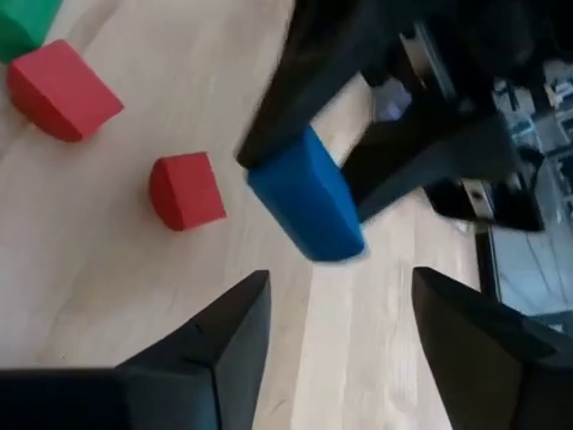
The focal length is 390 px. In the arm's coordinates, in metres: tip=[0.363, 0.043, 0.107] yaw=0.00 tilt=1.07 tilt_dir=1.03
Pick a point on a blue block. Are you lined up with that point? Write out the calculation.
Blue block: pixel (308, 213)
Spot straight below the gripper: (155, 339)
Offset right in the picture ≈ -0.019 m, ignoring height (the point only appears right of the landing spot because of the viewpoint)
Offset up in the picture ≈ 0.012 m
Picture right, in the arm's axes = (cos(yaw), sin(yaw)) = (cos(0.00), sin(0.00)) = (1.000, 0.000)
Picture up, in the arm's axes = (-sin(yaw), cos(yaw)) = (0.000, 1.000)
Move = offset right × picture right + offset up × picture up = -0.019 × (1.000, 0.000) + 0.012 × (0.000, 1.000) = (-0.019, 0.012) m
New position = tip + move = (0.363, 0.043) + (-0.019, 0.012) = (0.344, 0.055) m
Length of the move = √((-0.019)² + 0.012²) = 0.022 m
Lined up (within 0.02 m)? 0.022 ≥ 0.02, so no
